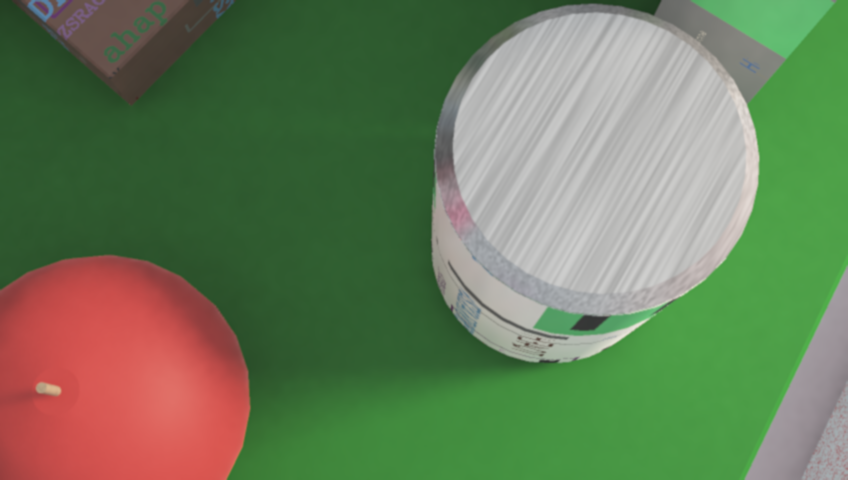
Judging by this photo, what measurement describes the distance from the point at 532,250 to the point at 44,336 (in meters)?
0.125

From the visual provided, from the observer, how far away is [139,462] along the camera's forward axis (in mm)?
267

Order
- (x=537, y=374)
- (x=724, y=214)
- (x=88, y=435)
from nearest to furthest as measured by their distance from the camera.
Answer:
1. (x=724, y=214)
2. (x=88, y=435)
3. (x=537, y=374)

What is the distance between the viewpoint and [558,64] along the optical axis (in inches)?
9.66

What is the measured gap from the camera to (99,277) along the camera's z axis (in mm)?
282

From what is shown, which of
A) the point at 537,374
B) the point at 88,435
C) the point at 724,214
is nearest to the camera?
the point at 724,214

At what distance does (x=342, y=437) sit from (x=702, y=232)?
14.6cm

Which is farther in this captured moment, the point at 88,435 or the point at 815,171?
the point at 815,171

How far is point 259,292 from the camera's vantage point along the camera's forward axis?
0.346 meters

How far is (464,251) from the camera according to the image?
246mm

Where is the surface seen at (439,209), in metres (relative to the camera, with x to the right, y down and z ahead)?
(0.004, -0.007, 0.257)

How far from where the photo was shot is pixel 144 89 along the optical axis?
358 mm

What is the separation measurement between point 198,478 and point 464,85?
0.124 m

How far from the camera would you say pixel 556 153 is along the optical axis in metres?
0.241

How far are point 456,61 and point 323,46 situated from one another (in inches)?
1.79

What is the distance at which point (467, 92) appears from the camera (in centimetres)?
24.4

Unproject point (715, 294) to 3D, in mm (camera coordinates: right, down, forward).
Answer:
(94, 18, 345)

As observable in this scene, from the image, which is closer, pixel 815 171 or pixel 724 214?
pixel 724 214

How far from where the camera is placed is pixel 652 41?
0.247m

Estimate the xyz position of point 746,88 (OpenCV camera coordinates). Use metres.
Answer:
(0.094, -0.044, 0.312)

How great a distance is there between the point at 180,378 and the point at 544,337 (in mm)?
95

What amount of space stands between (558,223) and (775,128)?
0.152 meters
